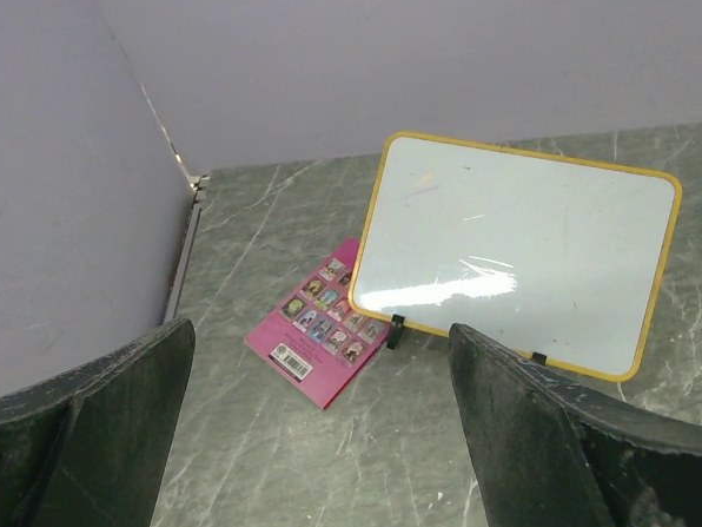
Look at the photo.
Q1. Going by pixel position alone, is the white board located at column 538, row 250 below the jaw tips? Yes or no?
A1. no

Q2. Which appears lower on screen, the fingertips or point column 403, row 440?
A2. point column 403, row 440

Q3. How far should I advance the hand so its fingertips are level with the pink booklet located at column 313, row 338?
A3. 20.9 cm

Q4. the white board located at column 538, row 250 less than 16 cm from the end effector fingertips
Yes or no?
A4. no

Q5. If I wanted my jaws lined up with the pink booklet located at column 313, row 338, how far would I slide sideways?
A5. left: 1.6 cm

